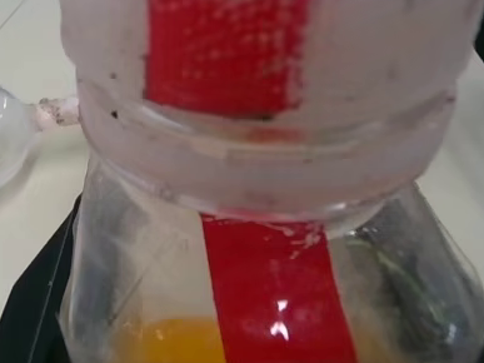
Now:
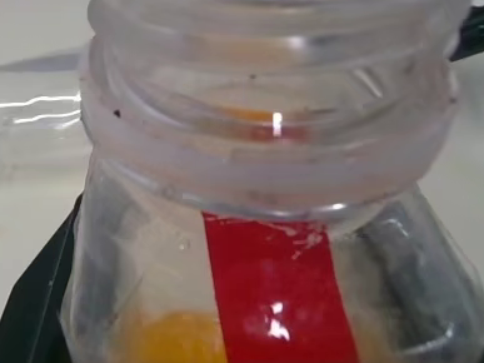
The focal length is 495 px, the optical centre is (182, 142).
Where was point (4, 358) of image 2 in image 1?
on the gripper
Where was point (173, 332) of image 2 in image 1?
on the gripper
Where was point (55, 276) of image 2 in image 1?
on the gripper
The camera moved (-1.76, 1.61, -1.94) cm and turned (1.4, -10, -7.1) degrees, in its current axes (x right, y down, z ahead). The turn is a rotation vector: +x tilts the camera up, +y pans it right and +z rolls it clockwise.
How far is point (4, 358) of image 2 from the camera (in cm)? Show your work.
Match in image 1: it moves with the camera, so can't triangulate
Depth ≈ 6.2 cm
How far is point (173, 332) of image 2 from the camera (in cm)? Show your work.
Match in image 1: it moves with the camera, so can't triangulate
Depth ≈ 7.8 cm
